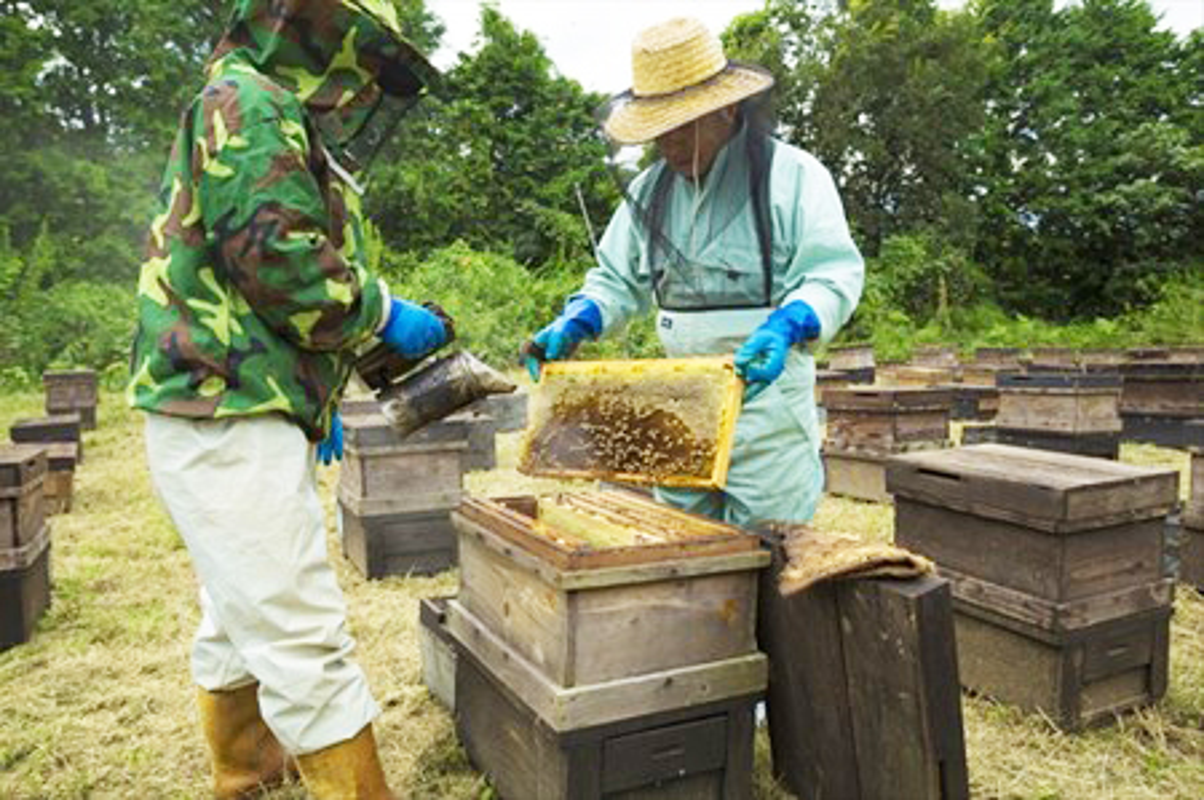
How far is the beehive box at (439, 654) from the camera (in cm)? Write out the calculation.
Edges: (445, 595), (448, 712)
True size ≈ 39.3 cm
Size in pixels = √((448 - 445)² + (712 - 595)²) = 117 px
Focal length ≈ 880 px
Depth = focal length · true size / size in pixels = 880 · 39.3 / 117 = 295.6 cm
